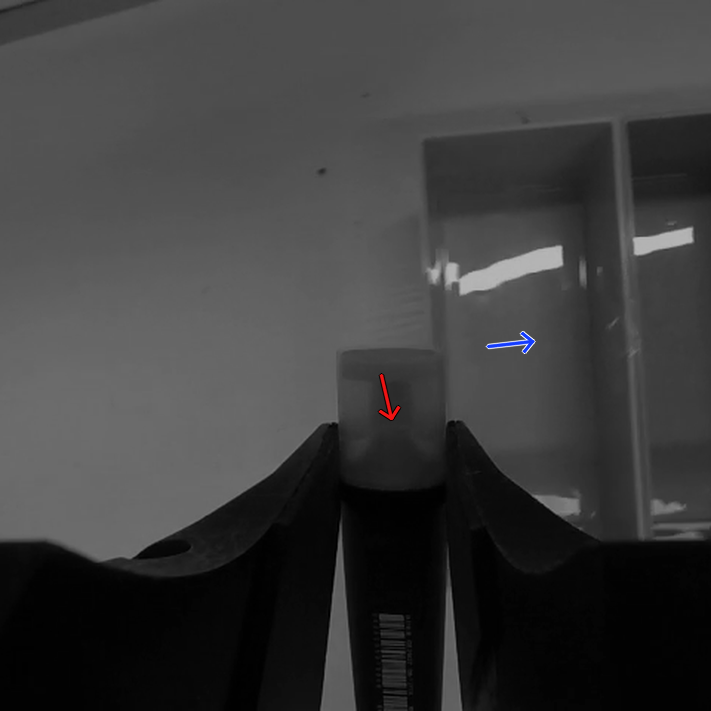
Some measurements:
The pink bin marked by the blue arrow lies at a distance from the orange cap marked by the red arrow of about 15.8 centimetres.
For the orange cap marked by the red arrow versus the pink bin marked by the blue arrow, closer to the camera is the orange cap.
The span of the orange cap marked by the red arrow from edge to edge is 2.5 centimetres.
